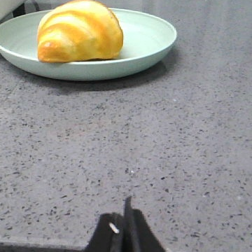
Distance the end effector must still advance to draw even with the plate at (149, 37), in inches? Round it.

About 13 inches along the axis.

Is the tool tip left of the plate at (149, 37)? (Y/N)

Y

